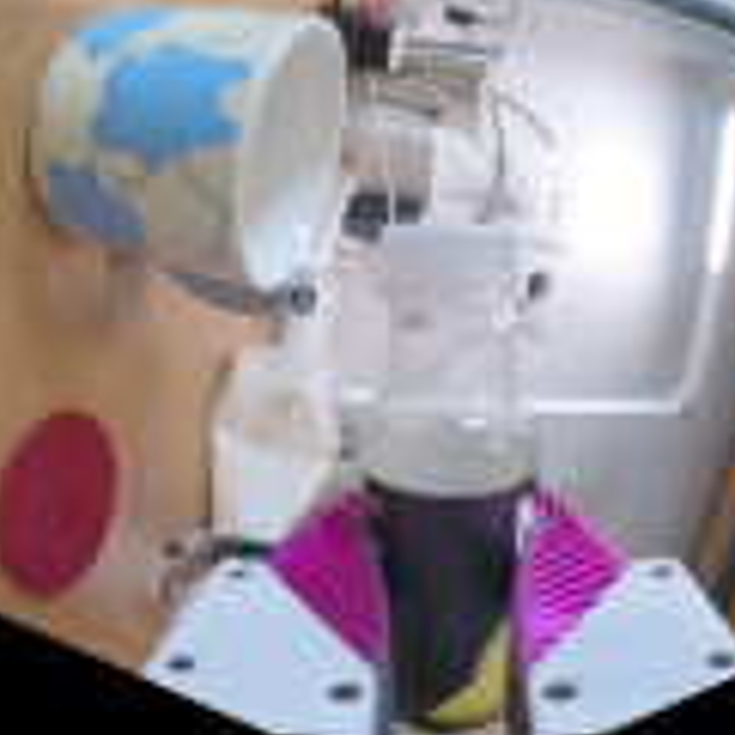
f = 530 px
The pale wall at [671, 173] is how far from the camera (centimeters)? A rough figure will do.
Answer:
Approximately 50 centimeters.
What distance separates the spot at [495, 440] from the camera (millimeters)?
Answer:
Approximately 108 millimeters.
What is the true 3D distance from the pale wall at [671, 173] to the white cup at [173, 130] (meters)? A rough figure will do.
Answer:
Approximately 0.58 meters.
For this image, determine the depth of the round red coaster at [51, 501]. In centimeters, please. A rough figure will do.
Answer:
Approximately 19 centimeters.
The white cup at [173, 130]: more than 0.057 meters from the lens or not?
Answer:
Yes.
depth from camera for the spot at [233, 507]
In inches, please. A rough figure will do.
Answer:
Approximately 14 inches.
